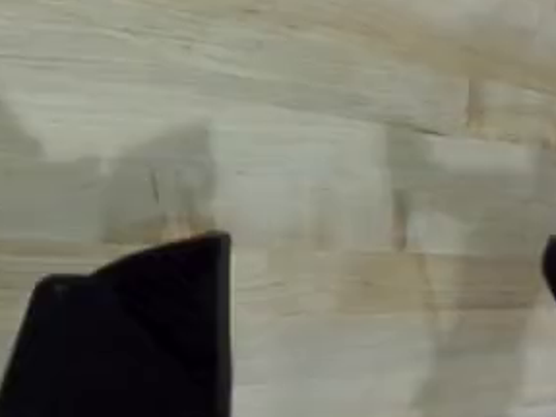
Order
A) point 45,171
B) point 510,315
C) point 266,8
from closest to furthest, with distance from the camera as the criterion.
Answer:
point 45,171, point 266,8, point 510,315

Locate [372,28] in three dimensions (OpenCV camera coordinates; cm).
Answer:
(6.5, -12.4, 48.8)

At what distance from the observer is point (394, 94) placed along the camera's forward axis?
1.664 feet

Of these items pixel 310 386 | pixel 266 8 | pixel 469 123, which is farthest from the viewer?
pixel 469 123

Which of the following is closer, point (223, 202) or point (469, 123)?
point (223, 202)

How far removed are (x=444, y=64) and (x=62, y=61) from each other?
0.288m

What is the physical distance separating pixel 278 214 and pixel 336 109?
0.082m

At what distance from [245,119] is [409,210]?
0.160 meters

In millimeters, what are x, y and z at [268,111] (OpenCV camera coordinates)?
(-7, -62, 449)

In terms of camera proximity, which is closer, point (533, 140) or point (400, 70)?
point (400, 70)

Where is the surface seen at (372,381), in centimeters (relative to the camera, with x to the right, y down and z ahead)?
(7.0, 12.8, 53.3)

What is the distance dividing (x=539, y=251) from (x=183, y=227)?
13.58 inches

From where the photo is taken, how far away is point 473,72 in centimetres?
54.9

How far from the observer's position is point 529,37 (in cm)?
58.0

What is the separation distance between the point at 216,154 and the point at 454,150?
8.22 inches

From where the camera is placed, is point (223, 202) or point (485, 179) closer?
point (223, 202)

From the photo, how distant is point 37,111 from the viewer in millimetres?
367

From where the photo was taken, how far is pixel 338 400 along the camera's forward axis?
0.516m

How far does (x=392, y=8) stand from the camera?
496 mm

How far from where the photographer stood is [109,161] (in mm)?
393

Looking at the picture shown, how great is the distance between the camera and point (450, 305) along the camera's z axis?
57.0cm

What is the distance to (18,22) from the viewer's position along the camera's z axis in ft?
1.165

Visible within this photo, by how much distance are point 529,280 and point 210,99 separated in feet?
1.138
